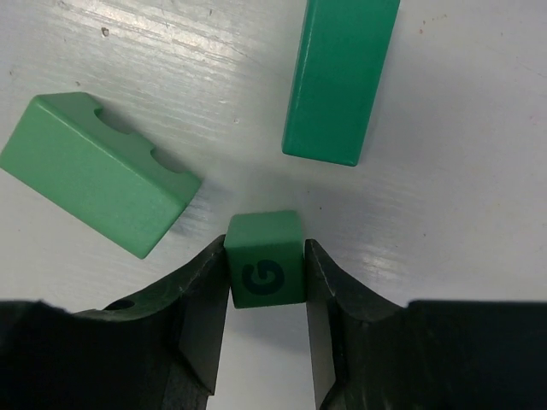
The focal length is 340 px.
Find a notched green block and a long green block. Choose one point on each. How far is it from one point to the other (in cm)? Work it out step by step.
Notched green block: at (97, 171), depth: about 11.2 cm
Long green block: at (346, 33), depth: about 11.4 cm
Offset in the image plane: about 9.6 cm
Depth offset = 11.4 - 11.2 = 0.2 cm
Straight-line distance = sqrt(offset in the image plane^2 + depth offset^2) = sqrt(9.6^2 + 0.2^2) = 9.6 cm
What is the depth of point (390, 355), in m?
0.041
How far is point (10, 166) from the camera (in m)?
0.110
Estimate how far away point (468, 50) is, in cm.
13.0
